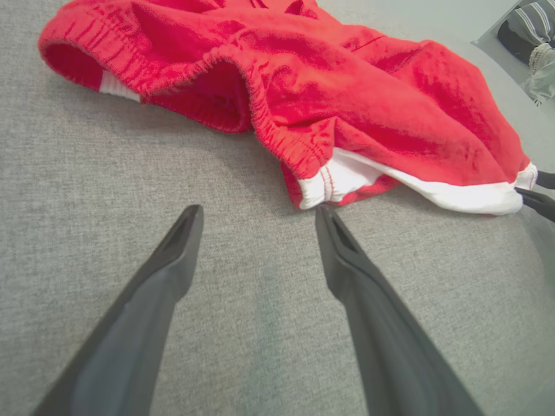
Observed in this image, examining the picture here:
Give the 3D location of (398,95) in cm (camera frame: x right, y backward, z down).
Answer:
(6.7, -15.7, -6.2)

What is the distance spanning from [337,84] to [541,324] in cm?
22.9

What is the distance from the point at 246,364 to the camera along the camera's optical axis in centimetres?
11.1

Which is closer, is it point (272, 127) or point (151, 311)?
point (151, 311)

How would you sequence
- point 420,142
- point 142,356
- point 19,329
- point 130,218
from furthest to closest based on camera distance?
point 420,142 > point 130,218 > point 19,329 > point 142,356

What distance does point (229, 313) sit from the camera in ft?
0.375

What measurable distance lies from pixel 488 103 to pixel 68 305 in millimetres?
294

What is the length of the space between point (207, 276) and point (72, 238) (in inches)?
2.12

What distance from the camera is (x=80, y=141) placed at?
0.112 metres

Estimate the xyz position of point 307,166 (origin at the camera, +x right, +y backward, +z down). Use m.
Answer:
(0.013, -0.122, -0.018)

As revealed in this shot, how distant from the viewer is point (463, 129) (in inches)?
7.37

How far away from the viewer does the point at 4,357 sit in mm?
77

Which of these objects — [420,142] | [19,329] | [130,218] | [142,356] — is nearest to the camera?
[142,356]

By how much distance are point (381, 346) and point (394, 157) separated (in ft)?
0.396

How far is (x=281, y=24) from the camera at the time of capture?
0.137m

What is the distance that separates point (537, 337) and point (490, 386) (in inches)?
2.78

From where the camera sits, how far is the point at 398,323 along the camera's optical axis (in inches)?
2.68

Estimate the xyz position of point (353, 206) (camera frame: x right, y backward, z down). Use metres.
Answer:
(0.044, -0.166, -0.001)

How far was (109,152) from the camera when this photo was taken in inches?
4.57

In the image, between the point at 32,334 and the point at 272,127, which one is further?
the point at 272,127

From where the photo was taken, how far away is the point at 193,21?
0.115 metres

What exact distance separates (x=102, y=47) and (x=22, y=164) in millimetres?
56

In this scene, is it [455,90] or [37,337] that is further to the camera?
[455,90]
